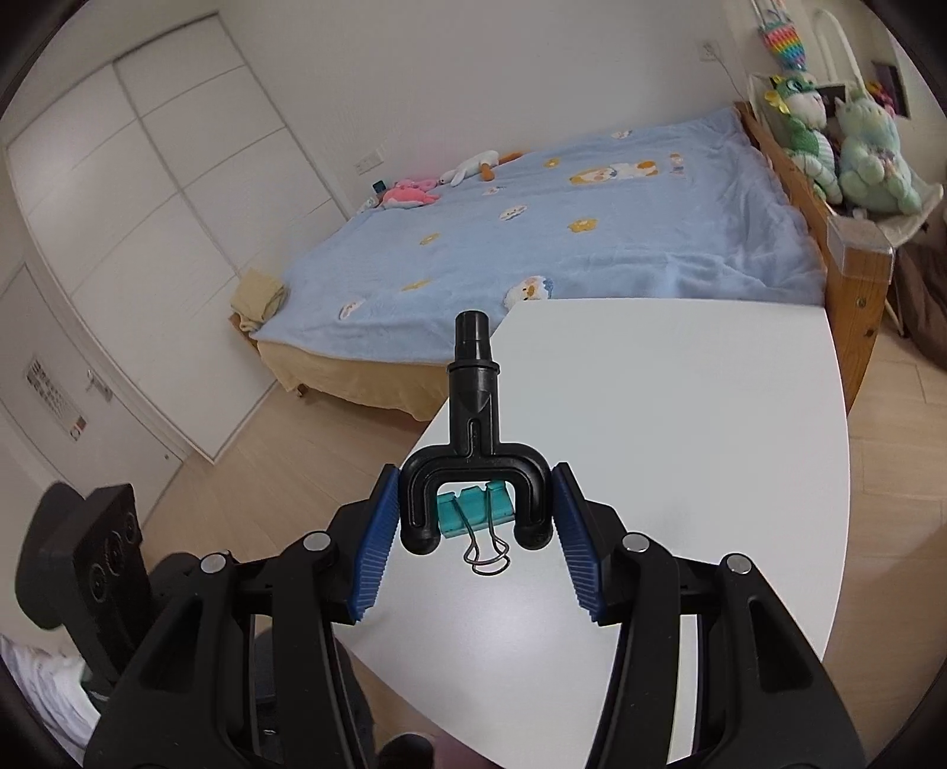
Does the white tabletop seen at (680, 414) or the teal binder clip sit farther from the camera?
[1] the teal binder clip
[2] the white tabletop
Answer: [2]
